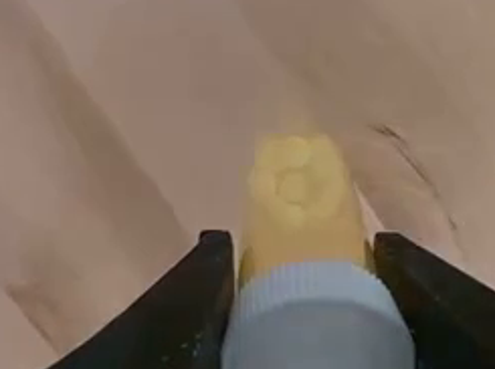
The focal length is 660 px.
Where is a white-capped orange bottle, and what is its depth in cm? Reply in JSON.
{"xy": [320, 353], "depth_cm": 8.1}
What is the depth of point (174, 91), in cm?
15.5
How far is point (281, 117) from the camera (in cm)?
15.5
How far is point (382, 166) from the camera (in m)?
0.157
